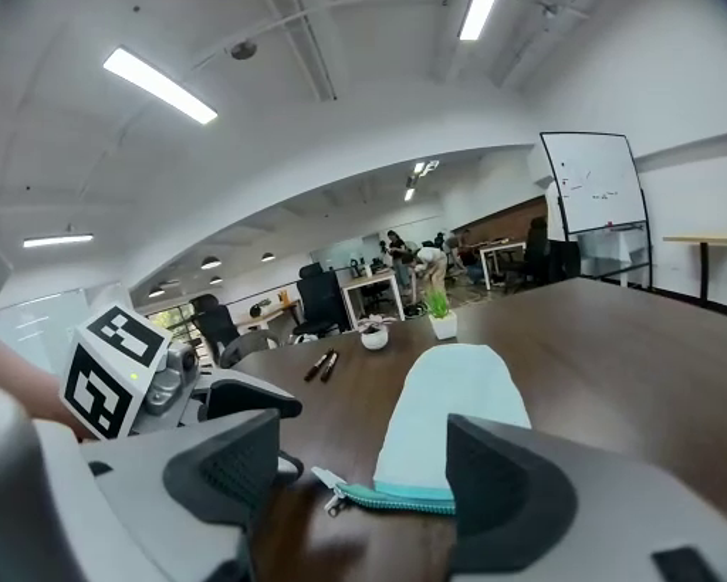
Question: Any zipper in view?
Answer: yes

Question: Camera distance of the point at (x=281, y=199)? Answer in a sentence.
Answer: It's 109 inches away.

